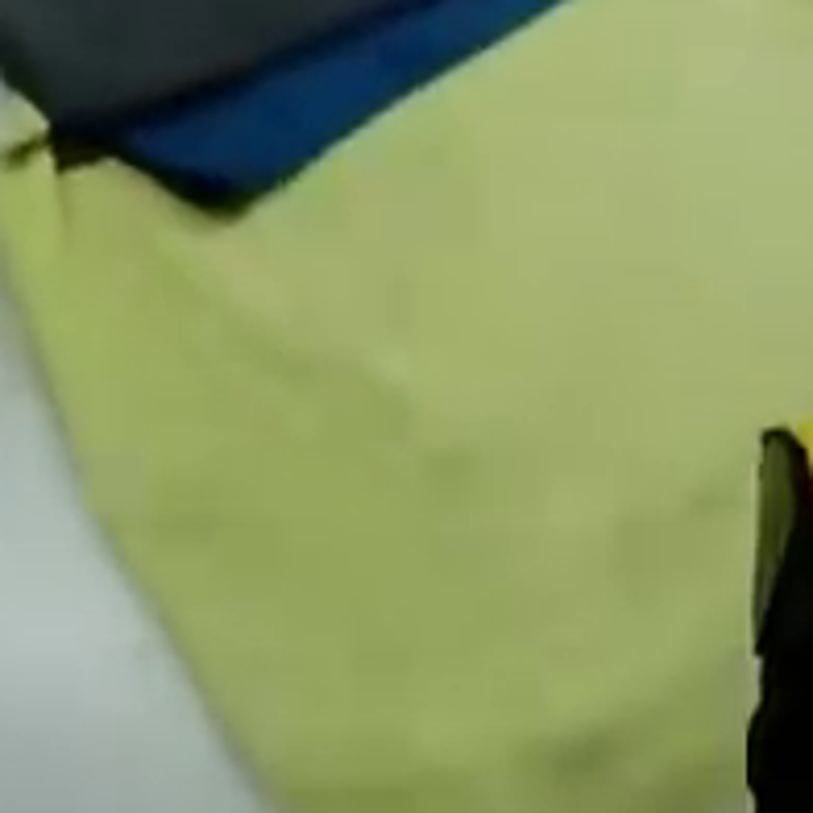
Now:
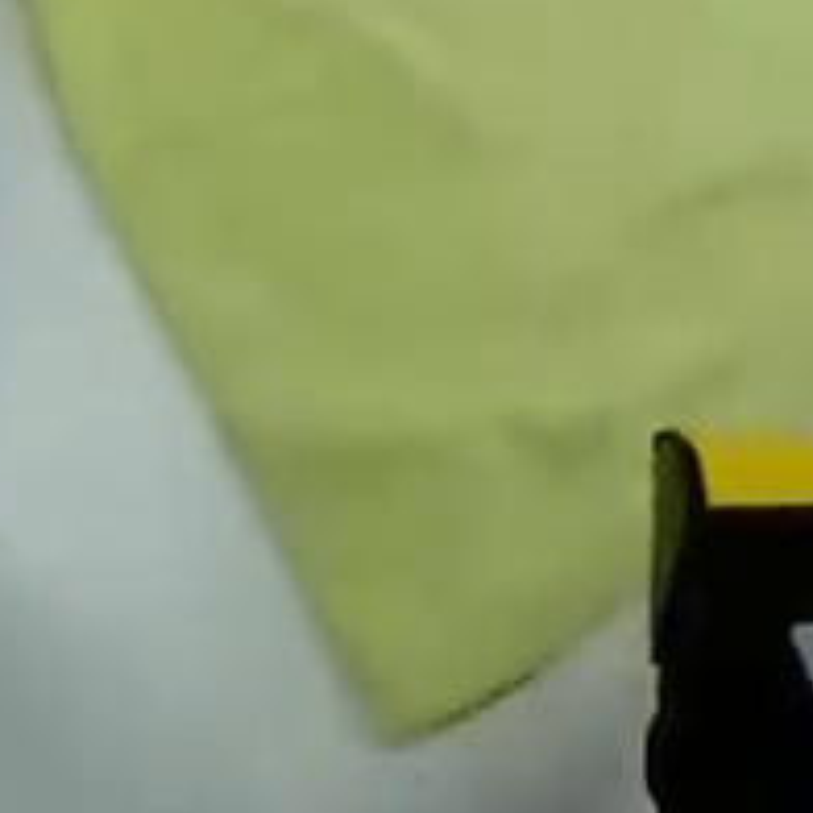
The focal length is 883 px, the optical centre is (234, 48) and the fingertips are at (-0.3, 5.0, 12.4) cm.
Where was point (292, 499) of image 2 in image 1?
out of view
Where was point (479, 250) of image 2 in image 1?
[478, 581]
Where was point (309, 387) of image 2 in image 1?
[321, 718]
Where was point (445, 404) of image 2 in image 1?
[449, 723]
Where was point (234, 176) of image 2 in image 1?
[240, 527]
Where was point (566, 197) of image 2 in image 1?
[561, 518]
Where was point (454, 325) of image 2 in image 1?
[457, 654]
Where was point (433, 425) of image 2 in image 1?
[443, 754]
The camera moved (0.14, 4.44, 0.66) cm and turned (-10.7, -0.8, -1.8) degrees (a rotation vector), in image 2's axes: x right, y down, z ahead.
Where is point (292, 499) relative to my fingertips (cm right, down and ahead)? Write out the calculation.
Match in image 1: out of view, so can't triangulate
Estimated depth ~ 14.3 cm
Right of the camera ~ 1.0 cm
Down from the camera ~ 8.1 cm
Offset = (right, down, depth) - fingertips = (1.0, 8.1, 14.3) - (-0.3, 5.0, 12.4) = (1.3, 3.1, 1.9) cm
Would closing now pinch that exact spot? no
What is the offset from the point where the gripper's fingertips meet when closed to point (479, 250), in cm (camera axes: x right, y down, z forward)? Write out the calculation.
Match in image 1: (478, 581)
Lens distortion: too large to triangulate
Estimated depth ~ 17.3 cm
Right of the camera ~ 5.0 cm
Down from the camera ~ 4.2 cm
Offset = (right, down, depth) - fingertips = (5.0, 4.2, 17.3) - (-0.3, 5.0, 12.4) = (5.3, -0.8, 4.9) cm
Would closing now pinch that exact spot? no
